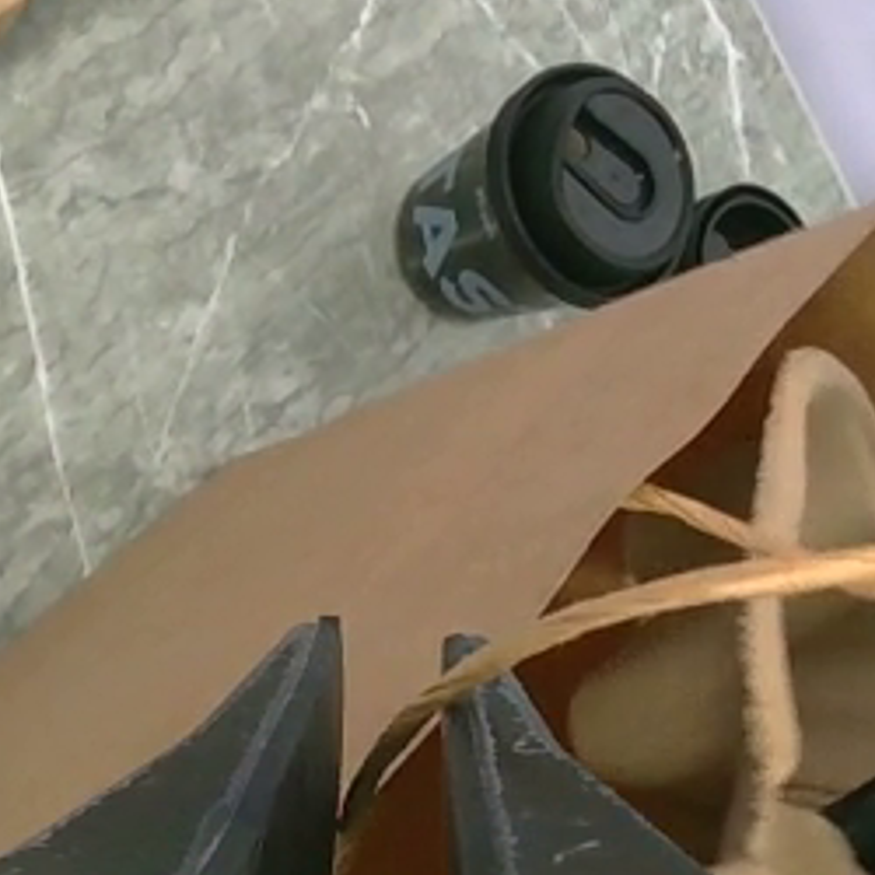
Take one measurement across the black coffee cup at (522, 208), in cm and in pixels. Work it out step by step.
Physical size ≈ 11.9 cm
Opposite edges: (400, 257), (683, 144)
Apparent size = √((683 - 400)² + (257 - 144)²) = 305 px
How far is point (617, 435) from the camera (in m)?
0.25
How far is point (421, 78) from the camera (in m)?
0.57
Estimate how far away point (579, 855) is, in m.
0.09
